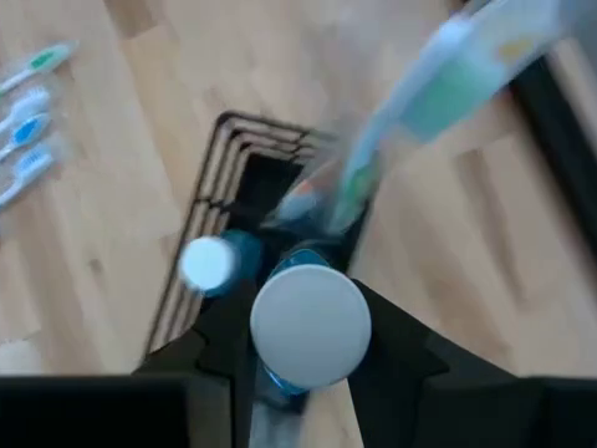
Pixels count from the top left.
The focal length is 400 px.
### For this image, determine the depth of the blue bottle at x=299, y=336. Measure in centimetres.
about 7.7 cm

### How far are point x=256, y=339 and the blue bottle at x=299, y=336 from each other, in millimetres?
about 8 mm

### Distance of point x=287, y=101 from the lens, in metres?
about 0.279 m

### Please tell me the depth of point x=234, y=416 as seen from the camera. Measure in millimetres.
about 63 mm

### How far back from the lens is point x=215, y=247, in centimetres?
about 17.0 cm

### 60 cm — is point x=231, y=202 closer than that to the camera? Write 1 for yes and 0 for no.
1

